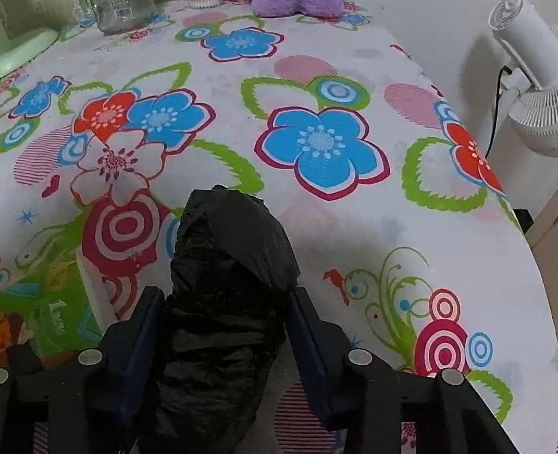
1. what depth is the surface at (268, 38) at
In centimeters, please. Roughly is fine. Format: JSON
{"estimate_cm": 29}
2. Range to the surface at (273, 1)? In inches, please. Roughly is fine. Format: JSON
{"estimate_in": 13}
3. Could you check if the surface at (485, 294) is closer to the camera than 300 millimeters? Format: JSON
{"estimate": true}
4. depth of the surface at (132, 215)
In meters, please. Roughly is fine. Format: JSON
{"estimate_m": 0.16}
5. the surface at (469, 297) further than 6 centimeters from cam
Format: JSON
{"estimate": true}
